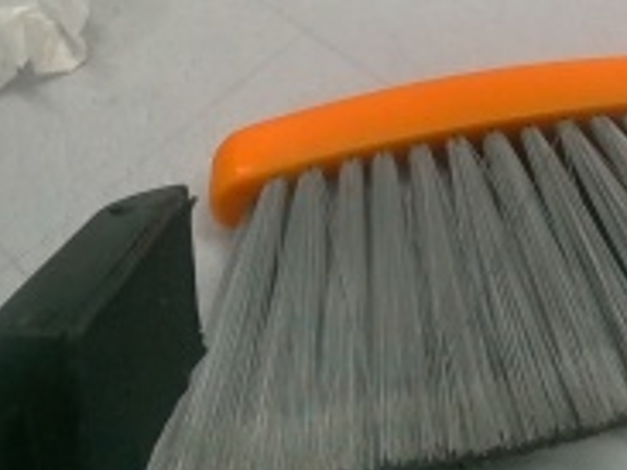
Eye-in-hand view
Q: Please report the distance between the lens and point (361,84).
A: About 0.185 m.
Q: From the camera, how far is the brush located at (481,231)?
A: About 0.144 m.
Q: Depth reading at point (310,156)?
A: About 0.154 m.
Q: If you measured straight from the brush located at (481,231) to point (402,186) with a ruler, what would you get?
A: About 0.019 m.
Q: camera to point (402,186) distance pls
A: About 0.152 m.
